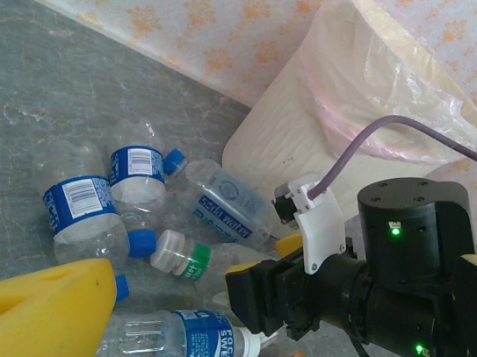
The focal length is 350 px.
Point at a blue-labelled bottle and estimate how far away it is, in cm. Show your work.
Position in the image: (205, 189)
Endpoints: (166, 158), (268, 236)
Size in the image = sqrt((268 - 166)**2 + (236 - 158)**2) = 128 px
Actual size ~ 15.9 cm
Depth = focal length * actual size / size in the image = 350 * 15.9 / 128 = 43.5 cm
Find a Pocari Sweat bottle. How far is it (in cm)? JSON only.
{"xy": [68, 174], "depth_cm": 30.9}
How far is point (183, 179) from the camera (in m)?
0.419
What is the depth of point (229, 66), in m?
0.672
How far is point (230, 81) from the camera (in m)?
0.689
